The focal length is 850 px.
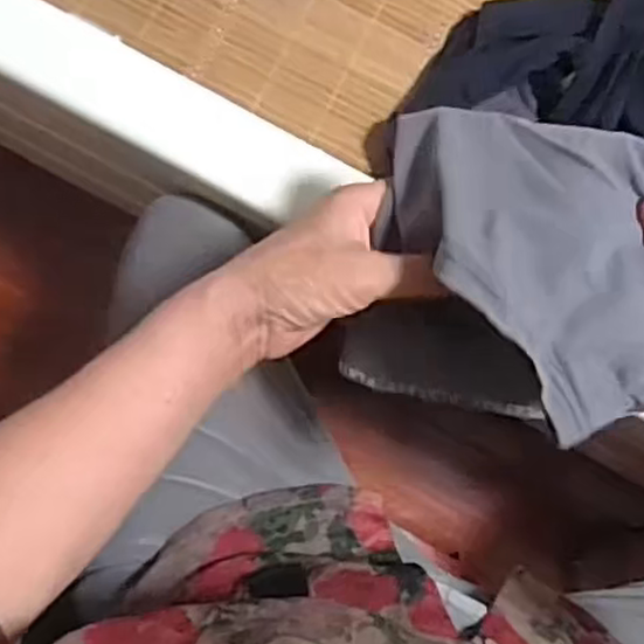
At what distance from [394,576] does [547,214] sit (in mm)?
220

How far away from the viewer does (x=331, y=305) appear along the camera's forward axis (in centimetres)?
40.9

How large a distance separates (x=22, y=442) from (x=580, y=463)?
0.75 meters

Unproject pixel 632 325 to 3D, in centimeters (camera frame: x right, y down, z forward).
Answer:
(13.3, 0.1, 35.7)

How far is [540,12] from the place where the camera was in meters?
0.62

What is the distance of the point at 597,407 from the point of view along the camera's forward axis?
34.3 centimetres

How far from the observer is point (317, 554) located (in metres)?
0.52

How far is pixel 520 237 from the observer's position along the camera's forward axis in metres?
0.37

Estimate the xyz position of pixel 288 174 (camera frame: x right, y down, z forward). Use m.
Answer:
(-0.022, -0.099, 0.572)

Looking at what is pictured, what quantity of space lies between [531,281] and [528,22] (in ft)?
1.07

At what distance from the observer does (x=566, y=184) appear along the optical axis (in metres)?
0.38

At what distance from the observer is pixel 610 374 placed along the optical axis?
1.145 feet

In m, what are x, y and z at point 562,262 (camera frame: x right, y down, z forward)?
(0.106, -0.026, 0.369)

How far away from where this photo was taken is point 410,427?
1.02 m

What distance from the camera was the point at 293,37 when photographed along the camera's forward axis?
2.148 ft
